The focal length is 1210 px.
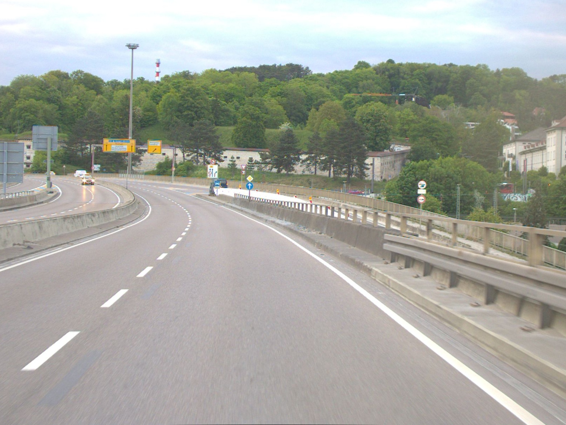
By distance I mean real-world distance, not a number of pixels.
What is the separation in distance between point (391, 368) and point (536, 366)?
4.14 ft

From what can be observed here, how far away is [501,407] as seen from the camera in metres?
8.82

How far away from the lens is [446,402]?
897 cm

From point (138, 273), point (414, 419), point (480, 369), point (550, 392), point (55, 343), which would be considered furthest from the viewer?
point (138, 273)

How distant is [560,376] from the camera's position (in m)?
9.48

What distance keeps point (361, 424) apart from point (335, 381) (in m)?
1.94

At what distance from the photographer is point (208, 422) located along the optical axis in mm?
8203

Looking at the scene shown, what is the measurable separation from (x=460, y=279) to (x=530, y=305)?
384cm

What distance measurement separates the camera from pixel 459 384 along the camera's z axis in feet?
32.5

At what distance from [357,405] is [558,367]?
1856 mm

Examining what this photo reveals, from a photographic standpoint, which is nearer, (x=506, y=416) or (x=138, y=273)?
(x=506, y=416)

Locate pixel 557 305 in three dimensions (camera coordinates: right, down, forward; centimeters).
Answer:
(257, 86, 1140)

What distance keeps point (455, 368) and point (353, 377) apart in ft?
3.49

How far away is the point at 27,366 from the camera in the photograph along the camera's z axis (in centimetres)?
1083

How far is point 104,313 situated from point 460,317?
462 centimetres

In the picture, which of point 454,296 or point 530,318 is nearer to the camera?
point 530,318

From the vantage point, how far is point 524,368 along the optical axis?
10.6 meters

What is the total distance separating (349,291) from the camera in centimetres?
1927

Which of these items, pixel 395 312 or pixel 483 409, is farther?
pixel 395 312

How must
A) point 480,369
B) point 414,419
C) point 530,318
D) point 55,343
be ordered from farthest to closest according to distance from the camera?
point 530,318
point 55,343
point 480,369
point 414,419

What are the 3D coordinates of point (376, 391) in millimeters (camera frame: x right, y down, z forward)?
(737, 1394, 9549)

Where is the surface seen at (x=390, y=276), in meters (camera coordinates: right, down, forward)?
(1.86, 1.10, 21.04)

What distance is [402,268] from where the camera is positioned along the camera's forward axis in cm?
2218
